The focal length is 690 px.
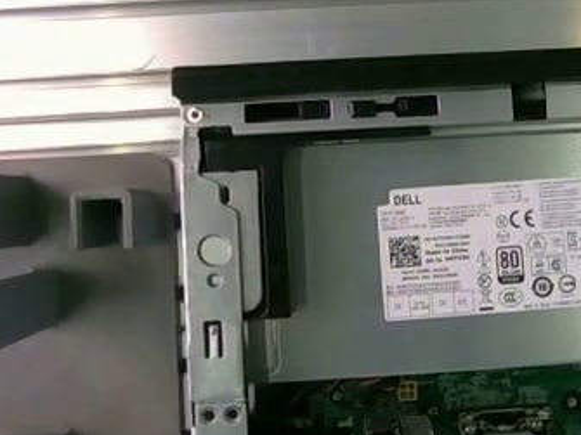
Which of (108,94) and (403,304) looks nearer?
(403,304)

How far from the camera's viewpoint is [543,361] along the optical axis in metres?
0.22

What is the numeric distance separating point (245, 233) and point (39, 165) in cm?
21.8

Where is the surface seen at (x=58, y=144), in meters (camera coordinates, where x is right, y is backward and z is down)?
(-0.128, -0.391, -0.041)

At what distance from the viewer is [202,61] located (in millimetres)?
383

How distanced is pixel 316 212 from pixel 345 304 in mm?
31

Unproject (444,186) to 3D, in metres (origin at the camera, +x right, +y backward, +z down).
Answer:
(0.050, -0.219, -0.010)

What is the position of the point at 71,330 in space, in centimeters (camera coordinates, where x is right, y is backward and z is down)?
(-11.7, -38.8, 6.0)

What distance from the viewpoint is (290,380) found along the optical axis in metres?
0.23

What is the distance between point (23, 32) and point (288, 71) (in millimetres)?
240

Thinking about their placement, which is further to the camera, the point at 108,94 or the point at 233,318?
the point at 108,94

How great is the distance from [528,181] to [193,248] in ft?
0.36

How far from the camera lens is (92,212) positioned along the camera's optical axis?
35.4 cm

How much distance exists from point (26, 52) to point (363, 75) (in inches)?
9.92

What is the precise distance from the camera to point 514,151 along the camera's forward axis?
0.22 meters

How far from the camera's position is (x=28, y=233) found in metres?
0.38

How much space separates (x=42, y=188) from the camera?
387 mm

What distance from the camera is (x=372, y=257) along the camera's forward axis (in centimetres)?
22.2

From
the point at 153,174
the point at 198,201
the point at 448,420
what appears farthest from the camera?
the point at 153,174

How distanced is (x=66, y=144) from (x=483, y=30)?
24.1 cm

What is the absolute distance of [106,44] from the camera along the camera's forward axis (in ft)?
1.27

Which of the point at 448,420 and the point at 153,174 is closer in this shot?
the point at 448,420

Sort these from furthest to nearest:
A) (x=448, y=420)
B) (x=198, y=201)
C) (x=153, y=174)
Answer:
(x=153, y=174) > (x=448, y=420) > (x=198, y=201)
